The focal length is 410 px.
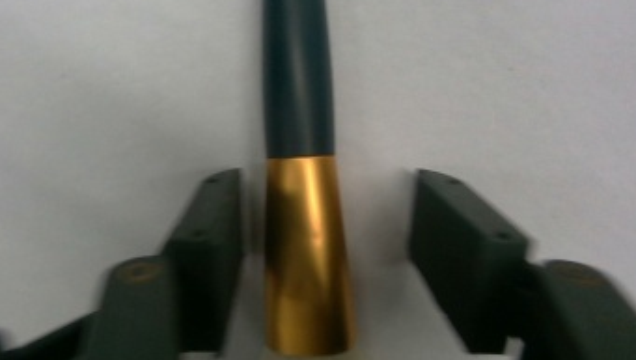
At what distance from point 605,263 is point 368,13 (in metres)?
0.091

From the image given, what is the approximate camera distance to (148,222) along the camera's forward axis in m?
0.106

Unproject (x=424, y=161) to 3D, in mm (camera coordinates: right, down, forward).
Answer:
(28, -5, 108)

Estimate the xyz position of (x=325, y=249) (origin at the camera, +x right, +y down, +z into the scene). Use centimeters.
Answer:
(0.2, 1.6, 9.2)

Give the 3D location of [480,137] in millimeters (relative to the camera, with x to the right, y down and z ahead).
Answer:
(42, -11, 109)

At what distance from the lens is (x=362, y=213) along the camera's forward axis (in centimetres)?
10.8

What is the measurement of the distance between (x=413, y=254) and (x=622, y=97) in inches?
2.76

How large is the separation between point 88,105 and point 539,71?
118 mm

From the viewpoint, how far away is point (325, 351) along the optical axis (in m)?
0.092

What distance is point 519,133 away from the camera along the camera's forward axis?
0.109 m

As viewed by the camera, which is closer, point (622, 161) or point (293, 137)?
point (293, 137)

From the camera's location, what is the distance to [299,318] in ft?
0.300

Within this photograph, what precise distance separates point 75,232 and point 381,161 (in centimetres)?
8.4

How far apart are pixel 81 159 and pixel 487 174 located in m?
0.108

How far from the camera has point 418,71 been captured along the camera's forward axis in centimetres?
10.7

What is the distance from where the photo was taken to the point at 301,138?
0.091 meters

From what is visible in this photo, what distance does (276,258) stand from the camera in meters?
0.091

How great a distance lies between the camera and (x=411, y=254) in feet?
0.323

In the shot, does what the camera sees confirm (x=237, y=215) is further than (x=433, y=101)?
No

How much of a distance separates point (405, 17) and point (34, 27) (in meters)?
0.097
